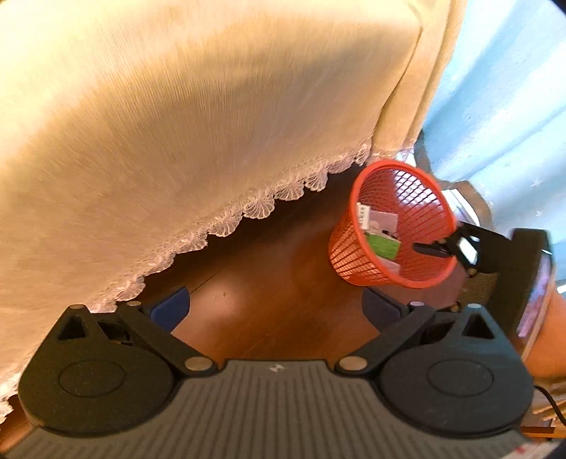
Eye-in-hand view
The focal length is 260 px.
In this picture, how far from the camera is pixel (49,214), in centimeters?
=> 12.4 centimetres
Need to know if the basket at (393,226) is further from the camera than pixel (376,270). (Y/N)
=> Y
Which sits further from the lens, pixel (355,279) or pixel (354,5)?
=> pixel (355,279)
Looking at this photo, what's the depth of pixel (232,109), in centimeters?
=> 17.8 centimetres
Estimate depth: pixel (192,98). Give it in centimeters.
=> 14.5 centimetres
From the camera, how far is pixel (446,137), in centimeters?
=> 48.3 centimetres
